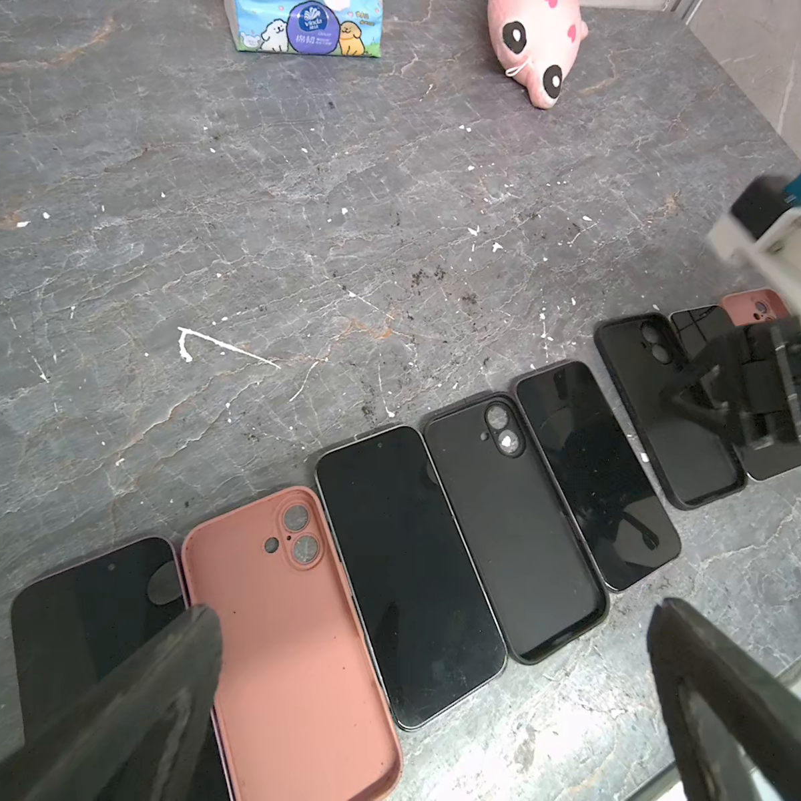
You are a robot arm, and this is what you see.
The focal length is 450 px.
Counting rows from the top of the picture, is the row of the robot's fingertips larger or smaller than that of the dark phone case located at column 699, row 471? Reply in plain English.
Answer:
The row number is larger for the robot's fingertips.
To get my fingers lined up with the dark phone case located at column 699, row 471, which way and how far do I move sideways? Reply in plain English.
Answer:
The left-right offset of the dark phone case located at column 699, row 471 with respect to the end effector is 0.204 m to the right.
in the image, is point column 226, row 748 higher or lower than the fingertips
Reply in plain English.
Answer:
Point column 226, row 748 is lower in the image.
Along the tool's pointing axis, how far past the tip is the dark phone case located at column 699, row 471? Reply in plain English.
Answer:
Looking down the gripper's axis, the fingertips are behind the dark phone case located at column 699, row 471 by 0.215 m.
